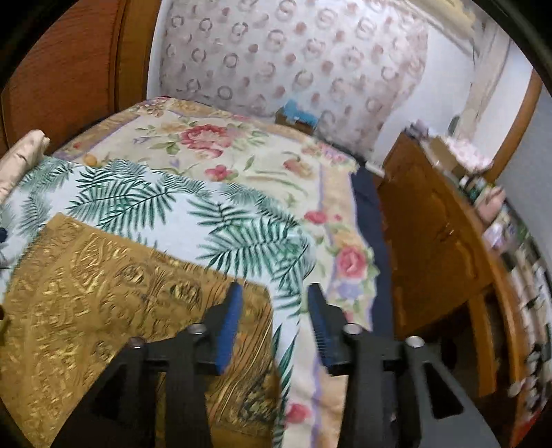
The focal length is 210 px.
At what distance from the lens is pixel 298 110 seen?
1.554 m

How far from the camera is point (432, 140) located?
1121mm

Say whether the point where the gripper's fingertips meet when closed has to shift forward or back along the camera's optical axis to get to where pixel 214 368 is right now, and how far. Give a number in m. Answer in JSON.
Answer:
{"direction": "back", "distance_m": 0.066}

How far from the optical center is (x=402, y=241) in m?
1.259

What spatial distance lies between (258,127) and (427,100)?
1.496 meters

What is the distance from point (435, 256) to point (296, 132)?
3.469ft

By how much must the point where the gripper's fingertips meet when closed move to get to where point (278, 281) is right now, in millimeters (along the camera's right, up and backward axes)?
(2, -11, -87)

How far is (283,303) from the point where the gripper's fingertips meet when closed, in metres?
0.080

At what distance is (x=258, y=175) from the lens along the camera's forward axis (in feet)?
2.614

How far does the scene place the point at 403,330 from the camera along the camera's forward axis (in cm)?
97.9

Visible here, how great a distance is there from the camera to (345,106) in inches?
57.73

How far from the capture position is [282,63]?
131.1 cm

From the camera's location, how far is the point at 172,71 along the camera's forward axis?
4.501 ft

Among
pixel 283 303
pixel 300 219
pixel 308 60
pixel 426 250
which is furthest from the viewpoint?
pixel 308 60

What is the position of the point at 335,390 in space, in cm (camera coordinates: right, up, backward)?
(13.7, -35.4, -38.2)

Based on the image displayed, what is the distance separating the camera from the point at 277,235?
255mm

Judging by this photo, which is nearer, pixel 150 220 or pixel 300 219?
pixel 150 220

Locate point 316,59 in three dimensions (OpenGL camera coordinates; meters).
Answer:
(0.321, 1.383, -1.241)

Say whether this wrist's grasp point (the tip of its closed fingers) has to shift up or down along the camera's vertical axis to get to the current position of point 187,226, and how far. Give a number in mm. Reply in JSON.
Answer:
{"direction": "up", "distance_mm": 46}

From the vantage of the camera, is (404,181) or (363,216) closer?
(363,216)

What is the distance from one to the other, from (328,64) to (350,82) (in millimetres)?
228

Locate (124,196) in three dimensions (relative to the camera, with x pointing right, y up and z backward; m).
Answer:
(-0.192, 0.050, -0.222)

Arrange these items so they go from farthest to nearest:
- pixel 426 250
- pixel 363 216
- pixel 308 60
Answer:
pixel 308 60
pixel 426 250
pixel 363 216

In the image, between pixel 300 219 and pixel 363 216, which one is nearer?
pixel 300 219

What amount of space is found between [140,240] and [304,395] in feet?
1.358

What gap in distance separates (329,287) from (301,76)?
1.634m

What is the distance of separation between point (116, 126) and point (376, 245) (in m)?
1.274
